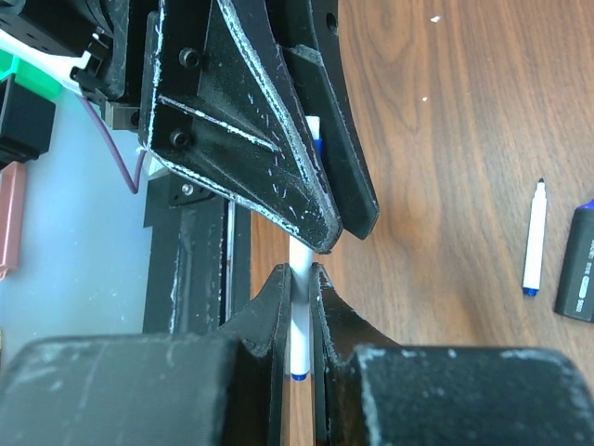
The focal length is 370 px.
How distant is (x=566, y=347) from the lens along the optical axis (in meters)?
0.240

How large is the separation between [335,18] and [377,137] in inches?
8.53

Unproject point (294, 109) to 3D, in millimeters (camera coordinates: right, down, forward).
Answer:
(-3, -37, 113)

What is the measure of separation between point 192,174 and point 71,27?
77mm

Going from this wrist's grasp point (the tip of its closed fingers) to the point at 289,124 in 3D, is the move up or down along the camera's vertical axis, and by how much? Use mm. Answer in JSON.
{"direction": "up", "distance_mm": 49}

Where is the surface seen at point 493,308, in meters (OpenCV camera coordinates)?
(0.139, 0.058, 0.266)

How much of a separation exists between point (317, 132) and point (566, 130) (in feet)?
0.798

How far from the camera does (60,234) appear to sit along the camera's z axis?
1.817ft

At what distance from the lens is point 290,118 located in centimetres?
11.1

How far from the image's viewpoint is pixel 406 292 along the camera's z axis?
0.299 meters

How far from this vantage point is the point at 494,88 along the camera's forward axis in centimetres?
30.7

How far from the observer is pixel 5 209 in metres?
0.618

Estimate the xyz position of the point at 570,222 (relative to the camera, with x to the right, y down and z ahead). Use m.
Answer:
(0.189, -0.004, 0.257)

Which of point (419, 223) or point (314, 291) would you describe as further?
point (419, 223)

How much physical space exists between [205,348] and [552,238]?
0.963ft

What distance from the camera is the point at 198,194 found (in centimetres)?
42.9

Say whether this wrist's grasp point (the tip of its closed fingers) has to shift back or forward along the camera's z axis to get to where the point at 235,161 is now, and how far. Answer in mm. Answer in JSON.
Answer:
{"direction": "back", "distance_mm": 21}

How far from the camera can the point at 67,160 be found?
60.4cm

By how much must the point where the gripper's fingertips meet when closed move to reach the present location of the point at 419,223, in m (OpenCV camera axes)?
(0.098, -0.022, 0.159)

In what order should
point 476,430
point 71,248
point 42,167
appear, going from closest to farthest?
1. point 476,430
2. point 71,248
3. point 42,167

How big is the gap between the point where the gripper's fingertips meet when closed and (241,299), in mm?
242

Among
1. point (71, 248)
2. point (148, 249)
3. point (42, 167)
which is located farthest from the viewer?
point (42, 167)

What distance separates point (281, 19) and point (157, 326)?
1.207 feet

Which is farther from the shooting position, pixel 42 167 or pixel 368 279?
pixel 42 167

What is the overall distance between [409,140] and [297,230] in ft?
0.814

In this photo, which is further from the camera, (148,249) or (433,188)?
(148,249)

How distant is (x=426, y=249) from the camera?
30.0 centimetres
